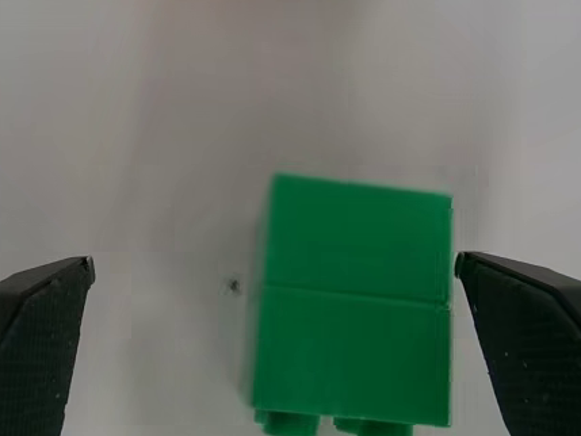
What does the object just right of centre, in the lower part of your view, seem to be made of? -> It seems to be made of smooth, hard plastic.
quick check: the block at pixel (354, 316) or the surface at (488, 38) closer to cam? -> The block at pixel (354, 316).
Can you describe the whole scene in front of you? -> I see what looks like two green toy building bricks joined together, with studs showing at the bottom. They are on a plain, pale grey surface with a small dark mark to their left. My two dark gripper fingers are on either side of the bricks.
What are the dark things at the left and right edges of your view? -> My gripper's fingers
